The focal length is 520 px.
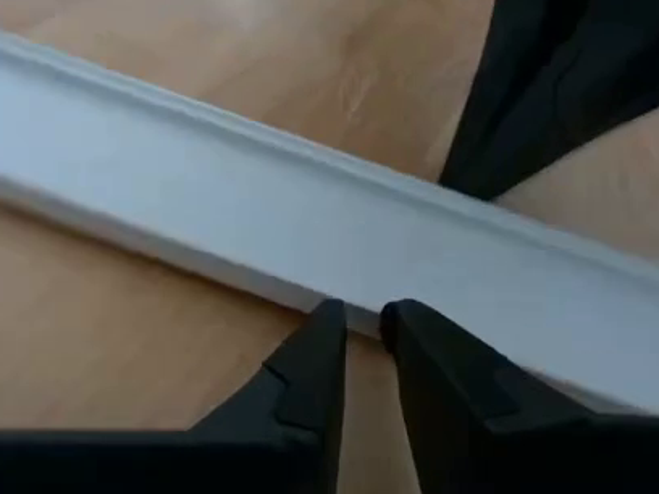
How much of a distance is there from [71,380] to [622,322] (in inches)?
5.52

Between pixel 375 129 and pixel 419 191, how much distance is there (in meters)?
0.032

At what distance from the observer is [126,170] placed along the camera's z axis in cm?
13.9

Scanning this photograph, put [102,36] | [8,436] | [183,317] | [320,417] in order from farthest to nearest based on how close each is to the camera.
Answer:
[102,36] → [183,317] → [320,417] → [8,436]

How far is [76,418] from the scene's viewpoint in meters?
0.105

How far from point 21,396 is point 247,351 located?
0.047 metres

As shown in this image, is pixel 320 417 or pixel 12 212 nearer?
pixel 320 417

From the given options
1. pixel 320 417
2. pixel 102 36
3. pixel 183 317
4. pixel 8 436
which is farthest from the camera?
pixel 102 36

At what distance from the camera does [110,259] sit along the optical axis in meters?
0.129

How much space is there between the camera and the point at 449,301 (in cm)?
13.9

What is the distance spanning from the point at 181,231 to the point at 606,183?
15.4 cm

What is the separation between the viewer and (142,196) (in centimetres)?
13.6

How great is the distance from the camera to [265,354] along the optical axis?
12.3 cm

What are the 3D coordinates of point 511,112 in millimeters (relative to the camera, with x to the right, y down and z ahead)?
(50, -37, 144)

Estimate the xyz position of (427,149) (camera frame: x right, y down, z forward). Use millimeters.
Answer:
(33, -33, 175)

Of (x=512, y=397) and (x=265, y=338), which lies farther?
(x=265, y=338)

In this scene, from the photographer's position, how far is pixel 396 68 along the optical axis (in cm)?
19.6

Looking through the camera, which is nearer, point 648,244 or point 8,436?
point 8,436

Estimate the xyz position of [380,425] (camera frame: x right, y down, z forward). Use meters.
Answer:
(0.011, 0.040, 0.119)

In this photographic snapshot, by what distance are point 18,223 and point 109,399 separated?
0.053 meters

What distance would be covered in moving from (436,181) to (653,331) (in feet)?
0.243

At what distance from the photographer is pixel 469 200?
0.518 ft

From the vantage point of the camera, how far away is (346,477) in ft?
0.359
